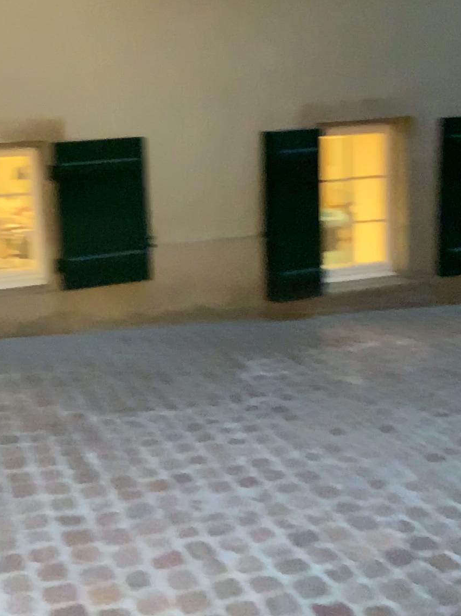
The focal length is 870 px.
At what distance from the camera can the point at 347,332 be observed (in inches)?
198

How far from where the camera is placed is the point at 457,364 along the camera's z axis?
448 centimetres

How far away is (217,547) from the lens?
2660mm

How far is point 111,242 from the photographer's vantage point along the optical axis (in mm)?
4887

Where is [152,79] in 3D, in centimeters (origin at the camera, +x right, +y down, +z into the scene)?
(-44, -130, 484)

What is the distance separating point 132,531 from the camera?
2739 mm

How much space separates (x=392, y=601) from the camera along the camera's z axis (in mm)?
2432

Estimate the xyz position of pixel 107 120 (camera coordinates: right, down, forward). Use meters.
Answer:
(-0.69, -1.06, 4.81)

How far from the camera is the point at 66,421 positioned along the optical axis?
357cm

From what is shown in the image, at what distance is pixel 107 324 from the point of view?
194 inches

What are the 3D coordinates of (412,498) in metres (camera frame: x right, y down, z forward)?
(0.60, 0.63, 3.01)

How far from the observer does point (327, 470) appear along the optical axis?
3201 mm
